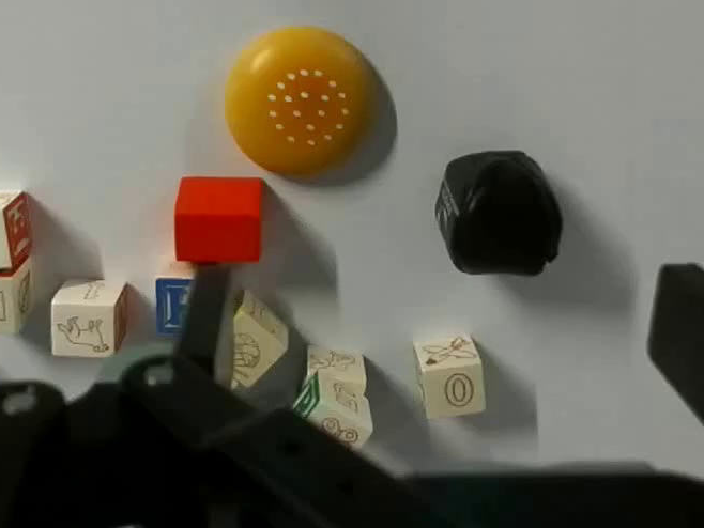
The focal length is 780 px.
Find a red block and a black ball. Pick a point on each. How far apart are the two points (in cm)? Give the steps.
Red block: at (219, 199), depth ≈ 36.6 cm
Black ball: at (500, 220), depth ≈ 34.1 cm
Gap in the image plane ≈ 12.4 cm
Depth gap = 36.6 − 34.1 = 2.5 cm
Total distance = √(gap in the image plane² + depth gap²) = √(12.4² + 2.5²) = 12.6 cm
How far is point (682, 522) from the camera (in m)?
0.088
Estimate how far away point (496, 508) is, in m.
0.090
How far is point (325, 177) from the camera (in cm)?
38.3
